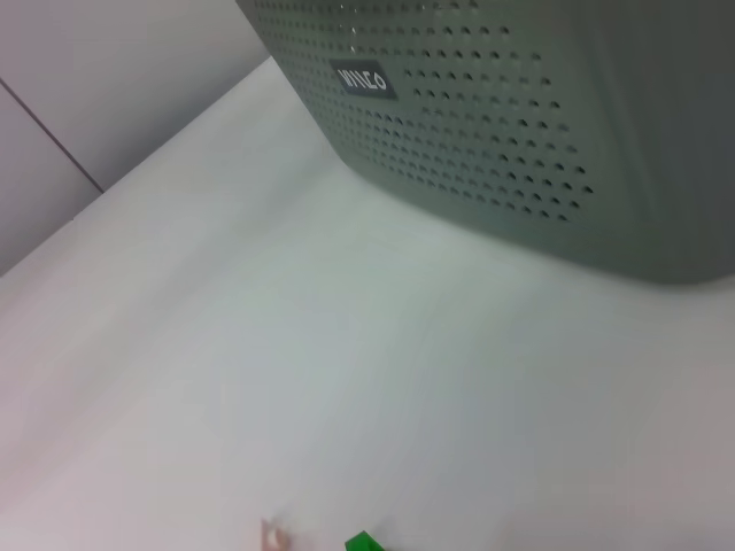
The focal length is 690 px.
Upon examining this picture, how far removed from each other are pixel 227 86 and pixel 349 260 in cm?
50.2

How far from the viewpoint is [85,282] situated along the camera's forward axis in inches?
24.50

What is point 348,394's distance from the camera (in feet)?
1.156

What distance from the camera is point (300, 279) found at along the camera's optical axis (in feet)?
1.480

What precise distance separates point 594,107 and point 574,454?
12.9 cm

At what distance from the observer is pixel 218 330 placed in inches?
18.00

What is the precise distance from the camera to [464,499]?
277 mm

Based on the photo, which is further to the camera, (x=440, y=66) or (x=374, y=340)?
(x=374, y=340)

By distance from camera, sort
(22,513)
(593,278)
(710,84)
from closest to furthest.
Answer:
(710,84)
(593,278)
(22,513)

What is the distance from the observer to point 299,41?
0.393 metres

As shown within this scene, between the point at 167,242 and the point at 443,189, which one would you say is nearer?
the point at 443,189

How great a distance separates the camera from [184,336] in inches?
18.64

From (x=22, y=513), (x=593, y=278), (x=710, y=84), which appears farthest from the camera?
(x=22, y=513)

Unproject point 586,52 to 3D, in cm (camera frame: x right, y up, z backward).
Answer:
(6.8, 7.3, -22.7)

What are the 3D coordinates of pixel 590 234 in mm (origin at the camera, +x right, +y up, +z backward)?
(94, 19, -303)

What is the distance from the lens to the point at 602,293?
0.317 m

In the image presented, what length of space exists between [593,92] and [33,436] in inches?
16.79

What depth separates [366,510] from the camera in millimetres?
297

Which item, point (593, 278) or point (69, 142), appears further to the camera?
point (69, 142)

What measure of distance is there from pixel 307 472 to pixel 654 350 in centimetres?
16.4

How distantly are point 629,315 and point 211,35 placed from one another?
674 millimetres

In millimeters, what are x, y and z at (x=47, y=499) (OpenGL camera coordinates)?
(-195, -132, -420)

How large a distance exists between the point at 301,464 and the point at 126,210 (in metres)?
0.451
